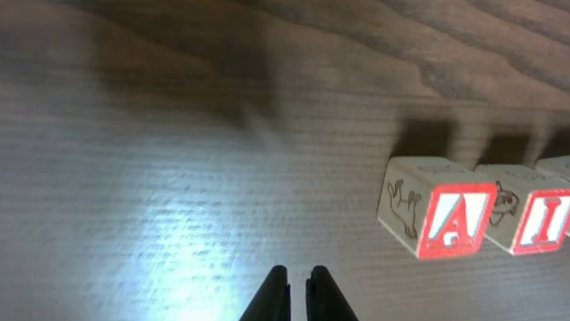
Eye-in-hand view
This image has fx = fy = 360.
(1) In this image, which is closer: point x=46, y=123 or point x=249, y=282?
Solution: Point x=46, y=123
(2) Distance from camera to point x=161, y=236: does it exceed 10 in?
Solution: No
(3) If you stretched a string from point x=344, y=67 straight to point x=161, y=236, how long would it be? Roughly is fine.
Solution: 4 in
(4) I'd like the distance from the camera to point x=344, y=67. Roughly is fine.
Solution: 5 in
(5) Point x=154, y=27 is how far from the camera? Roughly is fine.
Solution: 4 in
